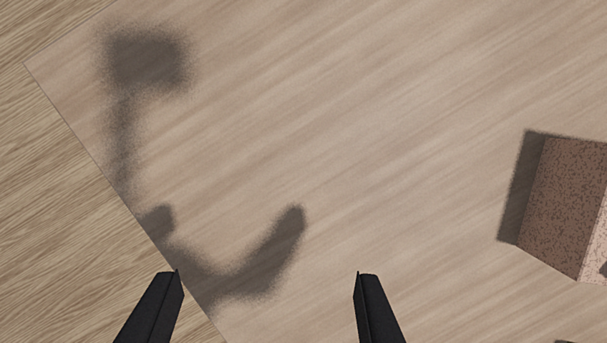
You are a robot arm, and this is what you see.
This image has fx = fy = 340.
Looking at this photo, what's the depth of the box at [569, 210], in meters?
0.180 meters.

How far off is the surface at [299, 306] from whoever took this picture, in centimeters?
21.8 centimeters.

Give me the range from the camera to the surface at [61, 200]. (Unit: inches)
38.3 inches.

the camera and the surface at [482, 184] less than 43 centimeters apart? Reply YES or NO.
YES.

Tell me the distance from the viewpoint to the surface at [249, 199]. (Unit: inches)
8.1 inches.

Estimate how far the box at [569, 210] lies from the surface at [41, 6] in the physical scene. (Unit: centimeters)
117.3 centimeters.

